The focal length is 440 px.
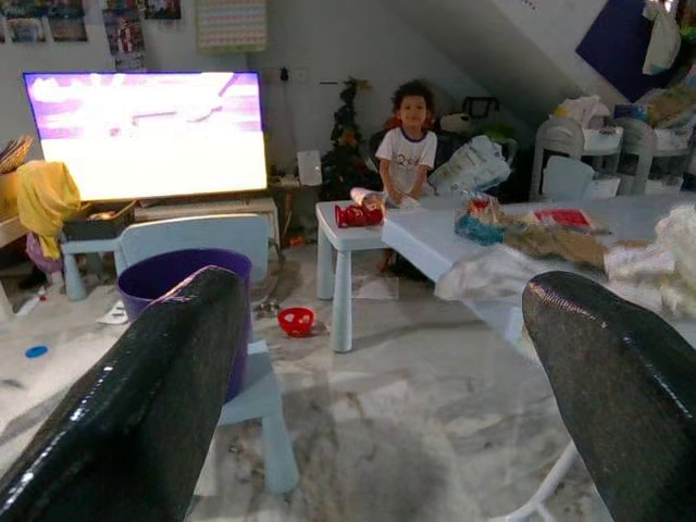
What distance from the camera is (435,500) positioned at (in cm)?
106.1

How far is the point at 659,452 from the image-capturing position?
0.062 m

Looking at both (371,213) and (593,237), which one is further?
(371,213)

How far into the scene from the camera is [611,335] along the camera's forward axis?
0.071m

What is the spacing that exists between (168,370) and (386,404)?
1.404 m

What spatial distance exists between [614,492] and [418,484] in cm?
117.3

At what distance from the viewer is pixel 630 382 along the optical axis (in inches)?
2.62

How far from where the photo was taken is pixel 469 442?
1.230 m

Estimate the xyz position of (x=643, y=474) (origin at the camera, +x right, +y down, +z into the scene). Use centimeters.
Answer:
(4.5, 3.3, 6.6)

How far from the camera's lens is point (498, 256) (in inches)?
21.04

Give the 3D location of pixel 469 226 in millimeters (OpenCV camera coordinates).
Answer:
(186, -38, 662)

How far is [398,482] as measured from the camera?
1112 mm

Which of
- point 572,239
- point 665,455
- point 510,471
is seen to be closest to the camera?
point 665,455

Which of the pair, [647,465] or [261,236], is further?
[261,236]

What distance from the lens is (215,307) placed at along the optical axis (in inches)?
3.21

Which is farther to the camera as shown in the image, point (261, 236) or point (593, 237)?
point (261, 236)

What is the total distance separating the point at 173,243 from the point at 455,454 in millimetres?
929

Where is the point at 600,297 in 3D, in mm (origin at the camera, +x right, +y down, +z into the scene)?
(48, 9, 83)

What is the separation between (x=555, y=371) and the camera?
0.090 m

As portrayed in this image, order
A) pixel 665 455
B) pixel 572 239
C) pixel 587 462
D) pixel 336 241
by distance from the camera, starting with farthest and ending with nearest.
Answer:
pixel 336 241
pixel 572 239
pixel 587 462
pixel 665 455

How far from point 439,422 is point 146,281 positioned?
2.961 feet

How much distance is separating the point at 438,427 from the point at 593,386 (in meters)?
1.324

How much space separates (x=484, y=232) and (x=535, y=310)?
22.13 inches
